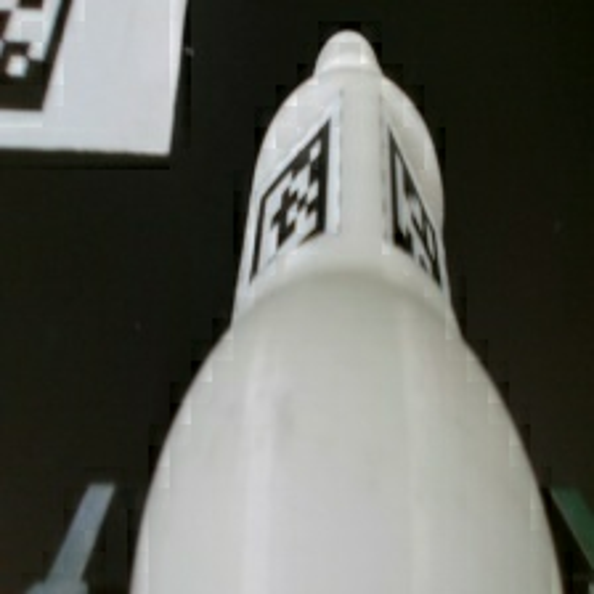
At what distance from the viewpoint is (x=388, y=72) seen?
185 mm

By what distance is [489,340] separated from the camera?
14.2 cm

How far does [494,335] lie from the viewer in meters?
0.143

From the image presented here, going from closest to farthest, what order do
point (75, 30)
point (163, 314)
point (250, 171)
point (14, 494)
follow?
1. point (14, 494)
2. point (163, 314)
3. point (250, 171)
4. point (75, 30)

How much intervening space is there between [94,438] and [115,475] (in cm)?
1.0

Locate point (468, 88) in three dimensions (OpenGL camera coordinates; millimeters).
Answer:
(73, 50, -185)

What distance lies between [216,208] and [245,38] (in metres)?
0.058

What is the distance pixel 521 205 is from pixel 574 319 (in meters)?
0.031

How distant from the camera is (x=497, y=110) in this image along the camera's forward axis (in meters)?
0.181

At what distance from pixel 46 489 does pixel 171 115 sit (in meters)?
0.090

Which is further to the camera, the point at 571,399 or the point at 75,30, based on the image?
the point at 75,30

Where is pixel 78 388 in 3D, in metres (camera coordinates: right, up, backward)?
(-0.068, -0.016, -0.128)

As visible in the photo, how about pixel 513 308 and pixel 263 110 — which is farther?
pixel 263 110

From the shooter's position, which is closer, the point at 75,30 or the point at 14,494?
the point at 14,494

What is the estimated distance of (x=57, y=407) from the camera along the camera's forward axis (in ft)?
0.412

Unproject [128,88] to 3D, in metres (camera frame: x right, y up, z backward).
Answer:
(-0.071, 0.047, -0.172)

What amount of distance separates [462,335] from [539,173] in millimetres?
61

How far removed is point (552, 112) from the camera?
18.3cm

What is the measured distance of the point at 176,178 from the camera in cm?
15.8

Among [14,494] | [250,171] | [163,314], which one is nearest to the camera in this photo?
[14,494]

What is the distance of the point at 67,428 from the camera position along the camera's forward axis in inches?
4.87

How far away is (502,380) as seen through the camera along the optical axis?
0.137 m
